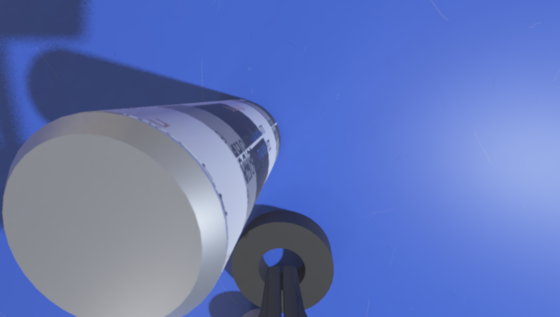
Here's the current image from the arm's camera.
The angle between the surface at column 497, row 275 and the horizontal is 0 deg.
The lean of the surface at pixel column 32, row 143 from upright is 45 deg.
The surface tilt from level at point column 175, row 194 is 0 deg.
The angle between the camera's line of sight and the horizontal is 76 deg.
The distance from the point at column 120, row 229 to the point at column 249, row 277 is 14.9 cm.
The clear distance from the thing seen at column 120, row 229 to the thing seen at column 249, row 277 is 2.9 cm.
